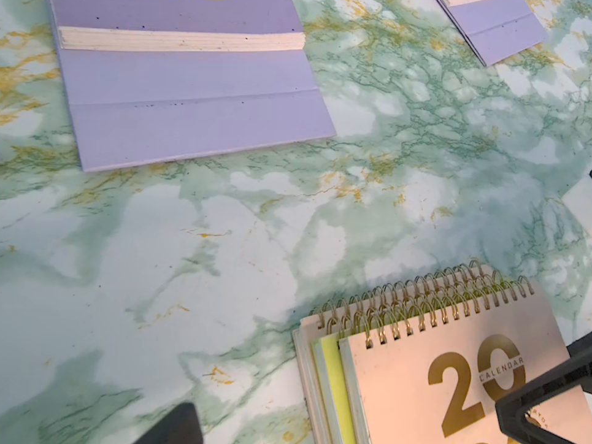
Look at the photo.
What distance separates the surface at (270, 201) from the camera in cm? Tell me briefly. Estimated at 27.5 cm.
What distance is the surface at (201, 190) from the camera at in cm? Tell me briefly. 26.6 cm or so.
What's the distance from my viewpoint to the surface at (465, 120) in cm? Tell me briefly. 35.7 cm.
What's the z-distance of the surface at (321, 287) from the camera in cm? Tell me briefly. Its depth is about 26.4 cm.
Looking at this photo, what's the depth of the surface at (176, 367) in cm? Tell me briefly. It's 23.0 cm away.
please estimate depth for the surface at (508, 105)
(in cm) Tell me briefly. The depth is 38.7 cm.
